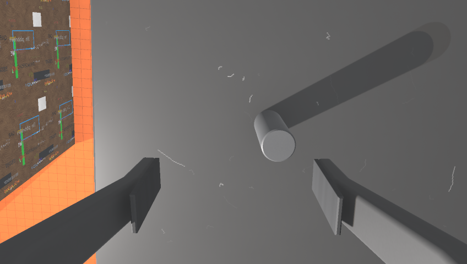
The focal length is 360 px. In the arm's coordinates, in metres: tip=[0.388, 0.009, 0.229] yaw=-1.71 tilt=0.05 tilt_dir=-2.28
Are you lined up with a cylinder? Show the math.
Cylinder: pixel (274, 136)
Spot straight below the gripper: (230, 105)
Offset right in the image: about 0.030 m
Offset up in the image: about -0.010 m
Image right, in the arm's axes = (cos(yaw), sin(yaw)) = (cos(-1.71), sin(-1.71)) = (-0.139, -0.990)
Image up, in the arm's axes = (-sin(yaw), cos(yaw)) = (0.990, -0.139)
Move = offset right * image right + offset up * image up = 0.030 * (-0.139, -0.990) + (-0.010) * (0.990, -0.139) = (-0.014, -0.028) m
New position = tip + move = (0.388, 0.009) + (-0.014, -0.028) = (0.374, -0.019) m
Length of the move = sqrt((-0.014)^2 + (-0.028)^2) = 0.031 m
Lined up (within 0.02 m)? 0.031 >= 0.02, so no
